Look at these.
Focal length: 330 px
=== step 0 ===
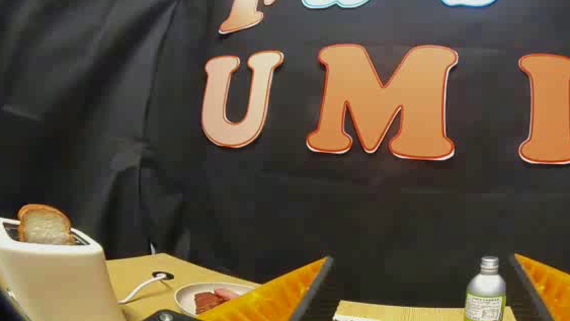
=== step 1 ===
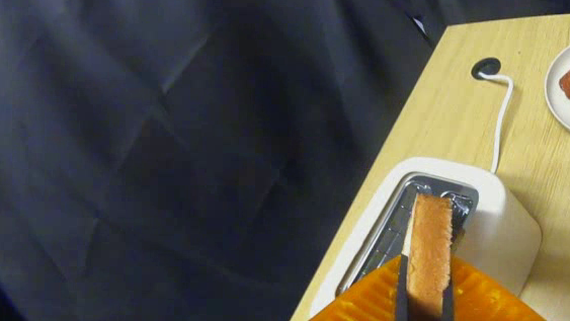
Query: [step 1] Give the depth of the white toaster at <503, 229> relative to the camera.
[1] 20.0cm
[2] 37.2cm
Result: [1]
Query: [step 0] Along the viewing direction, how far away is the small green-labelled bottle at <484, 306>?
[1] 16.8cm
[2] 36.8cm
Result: [2]
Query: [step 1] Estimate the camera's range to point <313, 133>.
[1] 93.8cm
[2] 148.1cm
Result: [1]
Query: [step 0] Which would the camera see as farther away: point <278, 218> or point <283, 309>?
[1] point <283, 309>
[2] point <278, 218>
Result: [2]
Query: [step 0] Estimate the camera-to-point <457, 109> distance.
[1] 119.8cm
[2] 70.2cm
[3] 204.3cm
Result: [2]
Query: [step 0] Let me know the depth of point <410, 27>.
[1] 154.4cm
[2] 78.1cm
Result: [2]
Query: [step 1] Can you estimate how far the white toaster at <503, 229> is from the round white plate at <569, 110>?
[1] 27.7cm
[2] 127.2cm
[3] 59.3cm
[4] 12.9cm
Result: [1]
